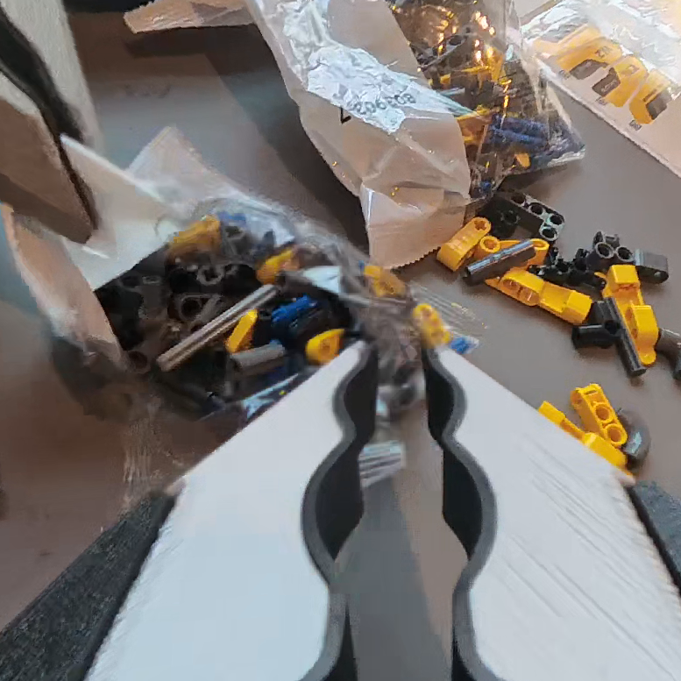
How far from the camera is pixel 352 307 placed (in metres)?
0.18

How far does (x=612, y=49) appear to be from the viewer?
33.9 cm

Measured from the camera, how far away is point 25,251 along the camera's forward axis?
17.2 cm

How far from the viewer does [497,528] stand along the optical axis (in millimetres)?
86

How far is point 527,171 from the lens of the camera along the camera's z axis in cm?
26.5

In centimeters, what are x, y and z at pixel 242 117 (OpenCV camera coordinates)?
(-3.3, -7.9, 27.6)

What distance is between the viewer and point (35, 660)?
0.07 metres

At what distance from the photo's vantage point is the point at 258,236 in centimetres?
18.5

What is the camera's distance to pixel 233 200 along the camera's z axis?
18.9cm

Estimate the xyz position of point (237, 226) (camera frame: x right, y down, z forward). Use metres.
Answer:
(-0.024, -0.027, 0.185)

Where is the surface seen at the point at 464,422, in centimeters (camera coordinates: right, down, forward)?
(2.0, 1.4, 10.9)

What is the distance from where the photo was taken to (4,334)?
21.2cm
